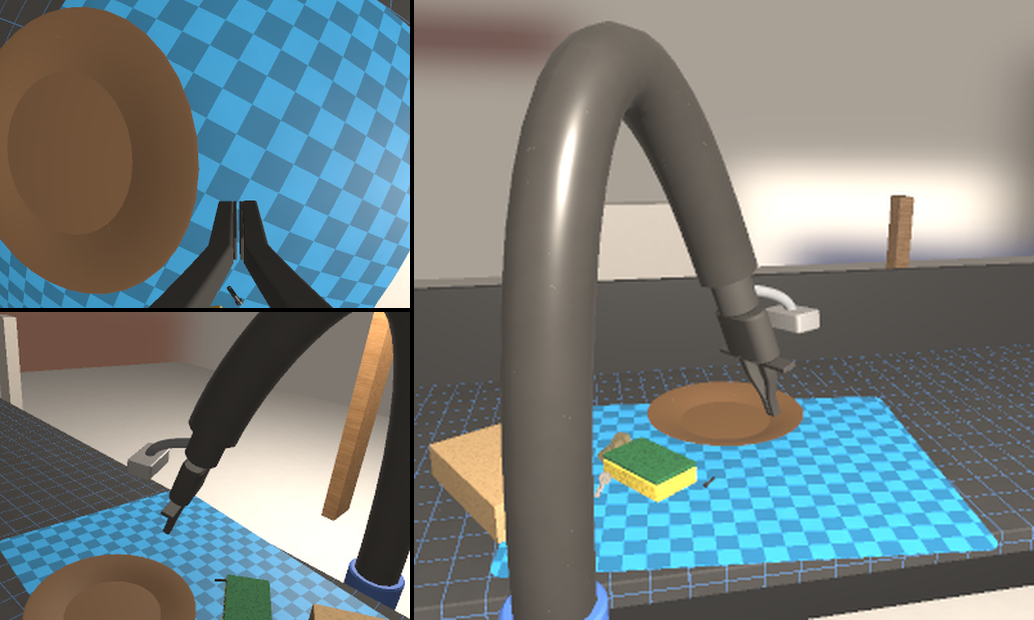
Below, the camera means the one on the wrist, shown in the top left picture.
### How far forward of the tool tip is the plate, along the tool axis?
5.7 cm.

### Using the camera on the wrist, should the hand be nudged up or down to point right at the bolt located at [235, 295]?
Down.

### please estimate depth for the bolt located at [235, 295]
15.8 cm.

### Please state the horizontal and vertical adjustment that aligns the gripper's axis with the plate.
Left: 11.0 cm / up: 0.2 cm.

